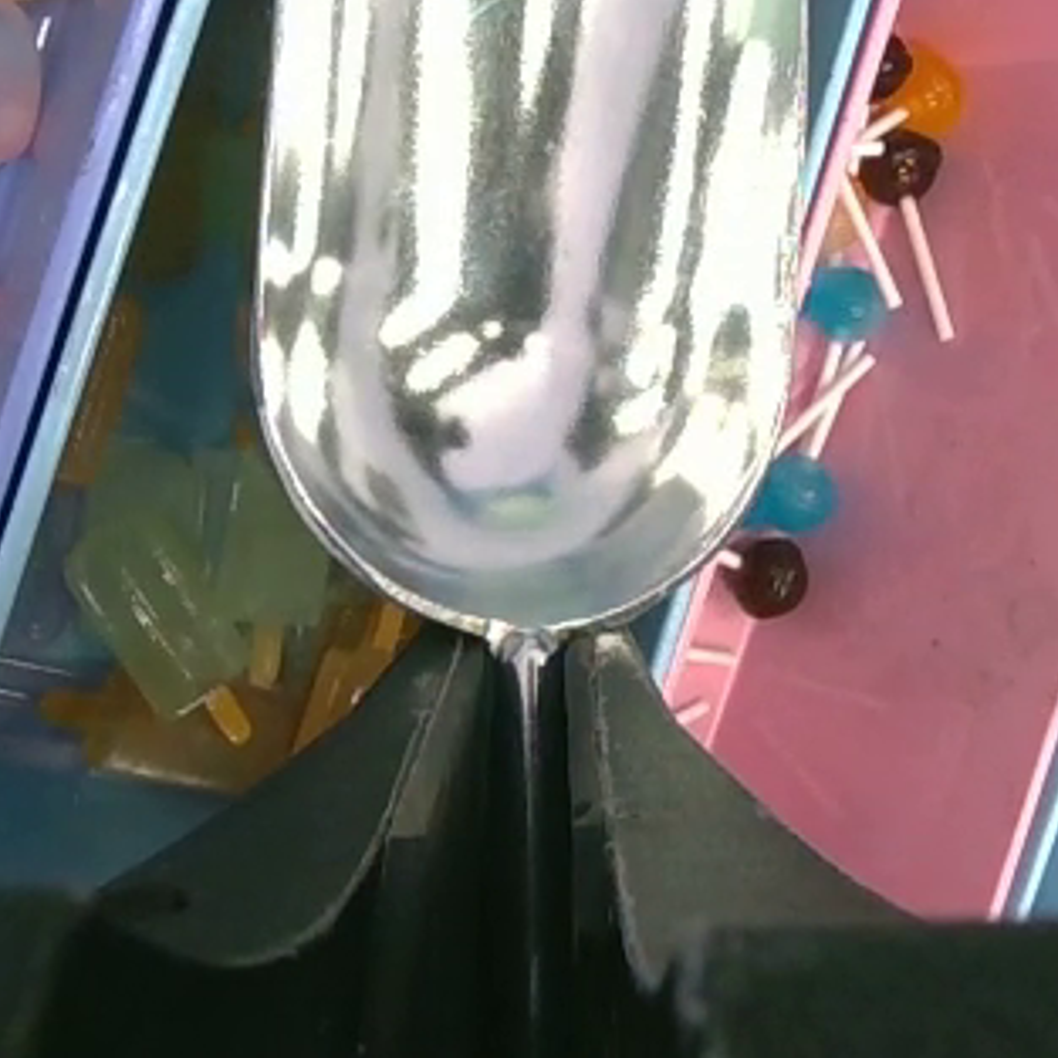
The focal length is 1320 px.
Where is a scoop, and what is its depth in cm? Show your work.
Location: (525, 343)
Opposite edges: (257, 387), (776, 421)
Apparent size = √((776 - 257)² + (421 - 387)²) = 520 px
True size ≈ 5.3 cm
Depth = focal length × true size / apparent size = 1320 × 5.3 / 520 = 13.5 cm
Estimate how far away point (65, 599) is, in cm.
18.1
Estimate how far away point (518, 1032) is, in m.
0.10
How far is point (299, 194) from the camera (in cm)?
12.6
